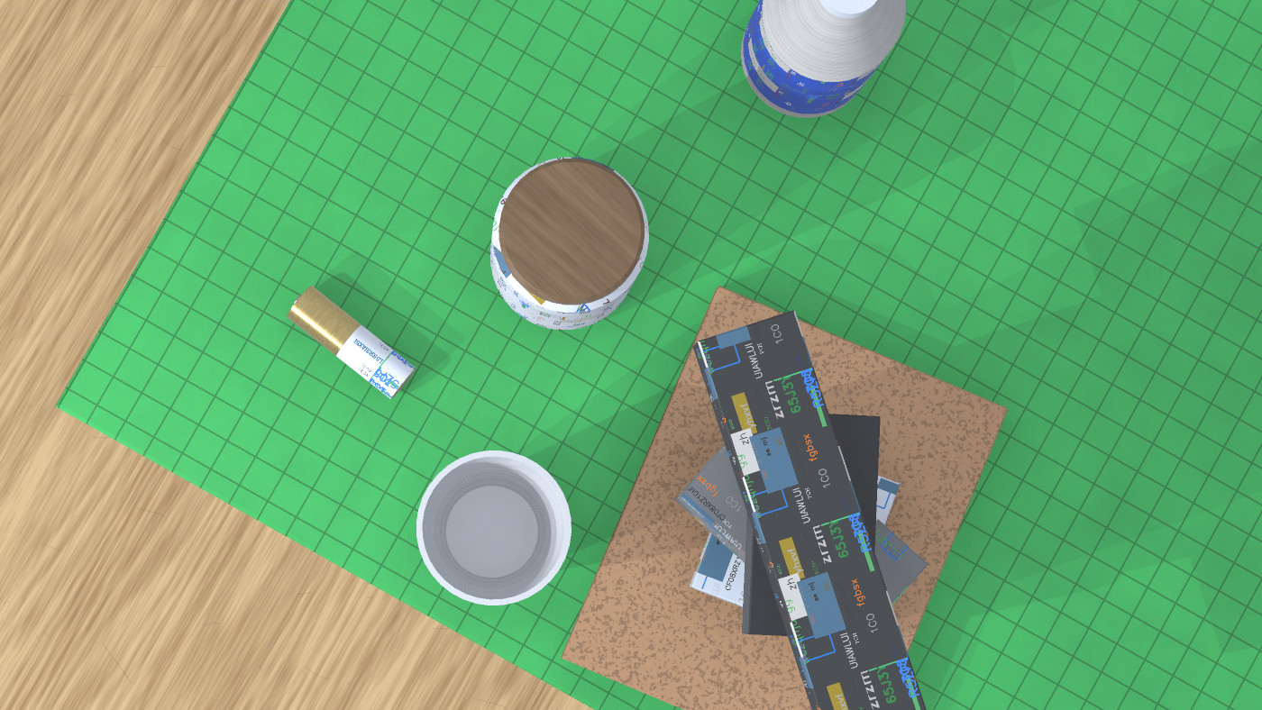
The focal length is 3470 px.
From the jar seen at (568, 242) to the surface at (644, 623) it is 0.22 m.
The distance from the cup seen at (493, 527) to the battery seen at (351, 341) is 0.12 m.
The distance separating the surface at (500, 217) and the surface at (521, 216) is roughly 0.01 m.
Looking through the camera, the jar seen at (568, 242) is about 1.70 m away.
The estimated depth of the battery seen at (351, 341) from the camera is 1.80 m.
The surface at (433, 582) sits 1.82 m from the camera.
